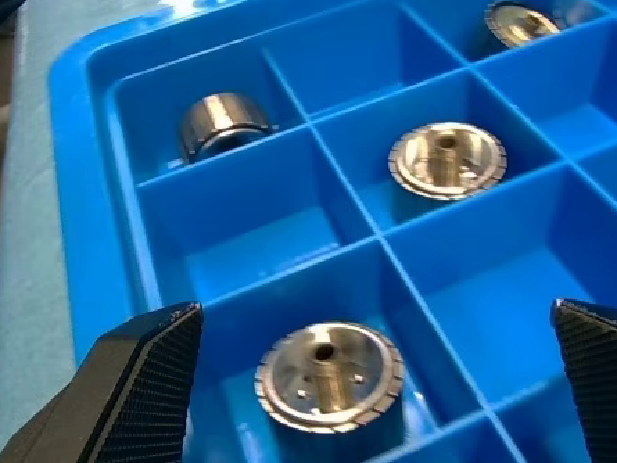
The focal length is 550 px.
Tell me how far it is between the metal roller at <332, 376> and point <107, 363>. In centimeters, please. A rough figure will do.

6

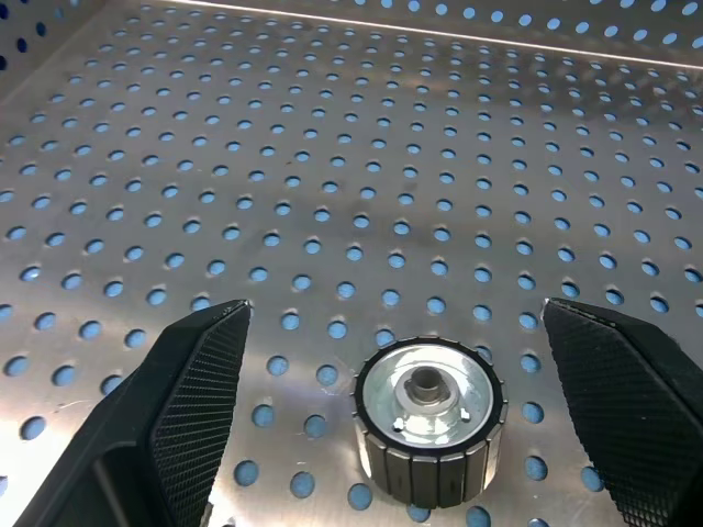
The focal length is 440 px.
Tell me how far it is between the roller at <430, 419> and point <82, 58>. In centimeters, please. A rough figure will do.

27

